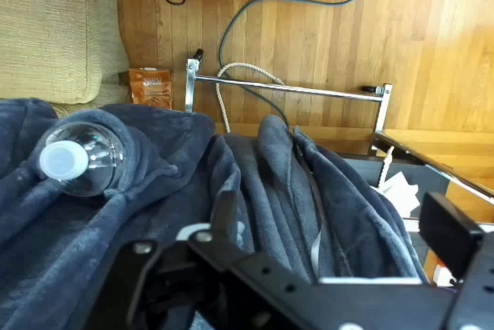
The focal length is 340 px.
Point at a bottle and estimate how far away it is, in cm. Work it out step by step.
Location: (80, 158)
Endpoints: (39, 156), (123, 162)
Size in pixels = √((123 − 39)² + (162 − 156)²) = 84 px
True size ≈ 6.6 cm
Depth = focal length × true size / size in pixels = 340 × 6.6 / 84 = 26.7 cm
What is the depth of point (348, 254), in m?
0.374
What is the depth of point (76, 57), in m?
0.770
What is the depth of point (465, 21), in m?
1.310
